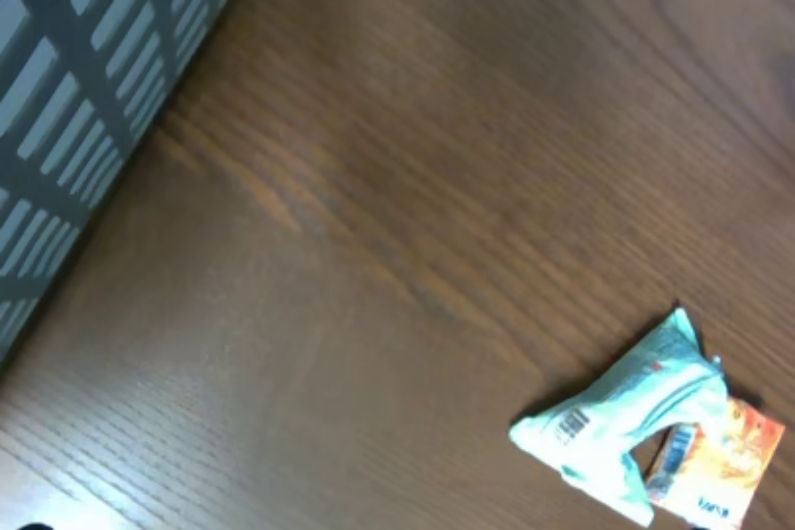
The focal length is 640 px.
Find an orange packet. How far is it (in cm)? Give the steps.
Position in the image: (707, 468)
Endpoints: (686, 518), (740, 400)
Size in the image = sqrt((740 - 686)**2 + (518 - 400)**2) = 130 px
Physical size ~ 7.3 cm
Depth = focal length * physical size / size in the image = 640 * 7.3 / 130 = 35.9 cm
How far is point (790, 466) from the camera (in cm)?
40.0
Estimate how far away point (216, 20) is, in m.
0.340
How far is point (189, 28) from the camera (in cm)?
26.2
